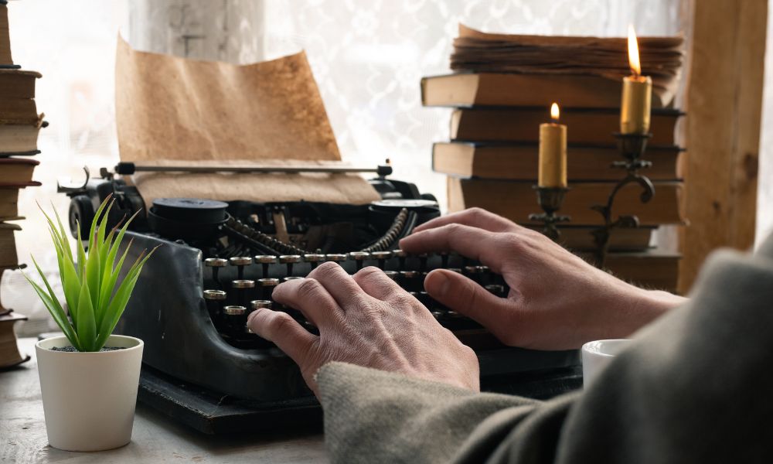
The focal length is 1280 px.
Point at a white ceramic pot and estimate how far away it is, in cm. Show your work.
Location: (89, 394)
Edge pixels: (78, 449), (112, 335)
Apparent size = √((112 - 78)² + (449 - 335)²) = 119 px
Actual size ≈ 7.6 cm
Distance from the camera = focal length × actual size / apparent size = 1280 × 7.6 / 119 = 81.7 cm
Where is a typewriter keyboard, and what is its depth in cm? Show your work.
Location: (270, 271)
Edge pixels: (205, 289), (506, 287)
Apparent size = √((506 - 205)² + (289 - 287)²) = 301 px
Actual size ≈ 22.1 cm
Distance from the camera = focal length × actual size / apparent size = 1280 × 22.1 / 301 = 94.0 cm
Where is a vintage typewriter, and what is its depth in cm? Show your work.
Location: (246, 279)
Edge pixels: (76, 233), (574, 353)
Apparent size = √((574 - 76)² + (353 - 233)²) = 512 px
Actual size ≈ 37.4 cm
Distance from the camera = focal length × actual size / apparent size = 1280 × 37.4 / 512 = 93.5 cm
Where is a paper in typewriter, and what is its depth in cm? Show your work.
Location: (229, 127)
Edge pixels: (115, 97), (377, 195)
Apparent size = √((377 - 115)² + (195 - 97)²) = 280 px
Actual size ≈ 25.5 cm
Distance from the camera = focal length × actual size / apparent size = 1280 × 25.5 / 280 = 116.6 cm
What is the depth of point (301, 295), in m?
0.840
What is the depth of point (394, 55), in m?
1.527
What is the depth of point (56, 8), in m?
1.311
